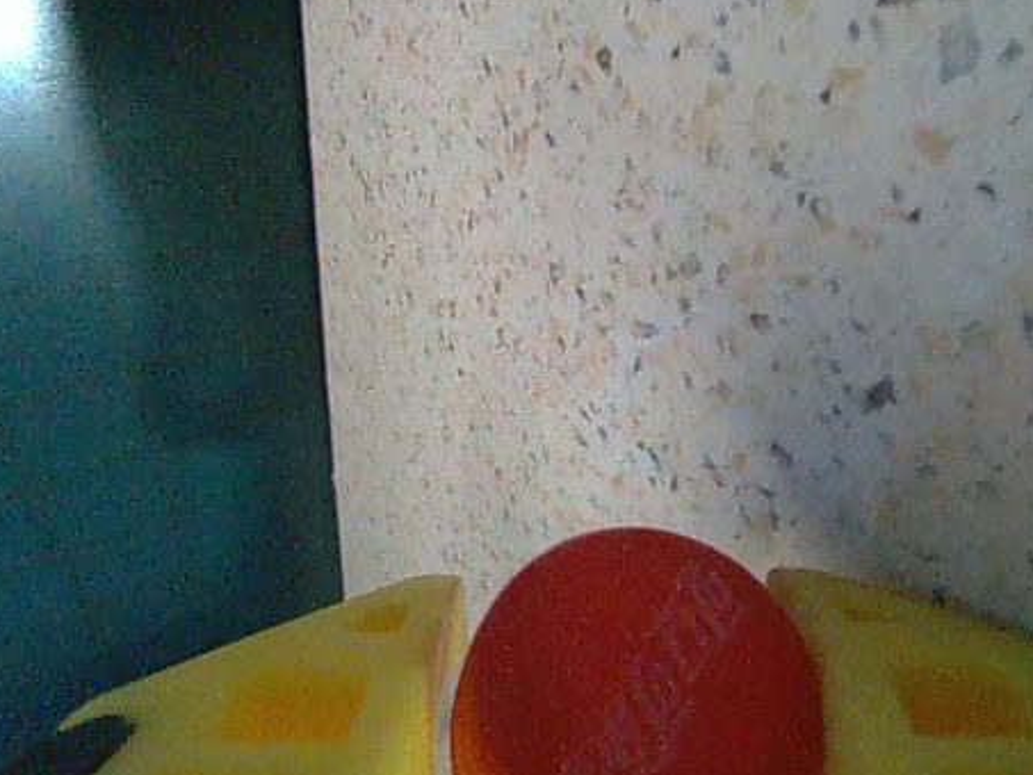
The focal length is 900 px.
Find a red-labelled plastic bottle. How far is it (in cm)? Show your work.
Position in the image: (637, 684)
Edges: (459, 678), (817, 678)
Size in pixels = 817 - 459 = 358 px
Real size ~ 3.0 cm
Depth = focal length * real size / size in pixels = 900 * 3.0 / 358 = 7.5 cm
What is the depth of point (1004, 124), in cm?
6.3
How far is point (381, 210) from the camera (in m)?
0.191
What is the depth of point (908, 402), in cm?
7.8
